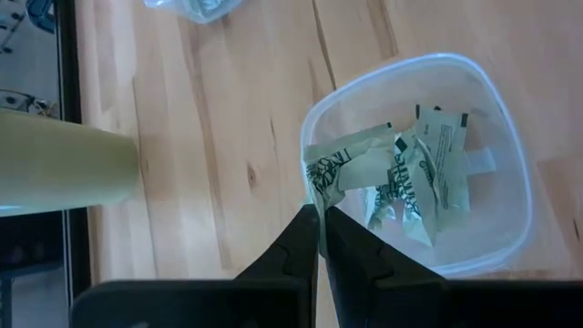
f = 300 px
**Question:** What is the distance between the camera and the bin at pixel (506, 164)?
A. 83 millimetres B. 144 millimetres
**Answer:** B

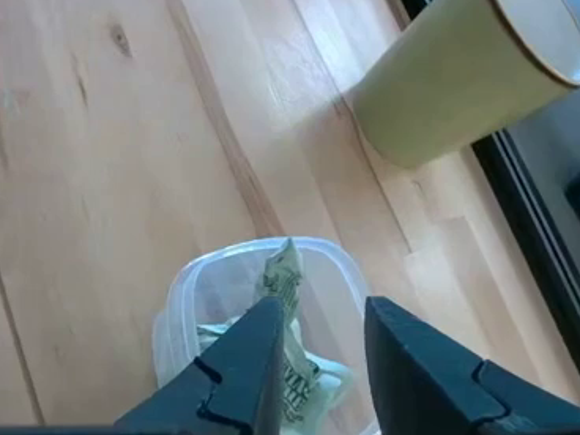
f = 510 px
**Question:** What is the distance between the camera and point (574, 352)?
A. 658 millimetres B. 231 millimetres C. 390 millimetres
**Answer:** C

